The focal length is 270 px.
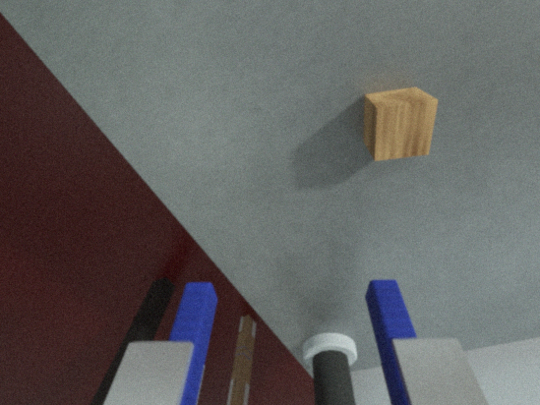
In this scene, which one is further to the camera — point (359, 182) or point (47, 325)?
point (47, 325)

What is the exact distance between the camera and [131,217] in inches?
48.87

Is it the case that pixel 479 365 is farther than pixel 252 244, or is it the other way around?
pixel 479 365

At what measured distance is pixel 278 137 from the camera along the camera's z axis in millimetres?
259

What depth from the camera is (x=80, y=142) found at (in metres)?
1.052

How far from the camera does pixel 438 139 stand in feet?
0.819

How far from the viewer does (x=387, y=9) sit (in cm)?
19.9

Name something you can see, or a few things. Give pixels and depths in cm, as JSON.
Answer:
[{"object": "cube", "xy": [398, 123], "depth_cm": 20.3}]

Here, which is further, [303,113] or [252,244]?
[252,244]

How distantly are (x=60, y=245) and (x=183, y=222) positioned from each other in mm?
1385

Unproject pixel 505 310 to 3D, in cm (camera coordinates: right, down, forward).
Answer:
(34.7, 15.9, 38.3)

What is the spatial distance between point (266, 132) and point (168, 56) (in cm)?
9.8

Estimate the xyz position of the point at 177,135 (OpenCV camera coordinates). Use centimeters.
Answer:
(-8.6, -6.3, 26.5)

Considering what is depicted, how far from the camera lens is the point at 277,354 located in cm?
184.9

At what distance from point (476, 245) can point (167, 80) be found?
0.378m

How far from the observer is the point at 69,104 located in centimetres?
97.6

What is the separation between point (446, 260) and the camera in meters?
0.334

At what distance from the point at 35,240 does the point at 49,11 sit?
1.509m
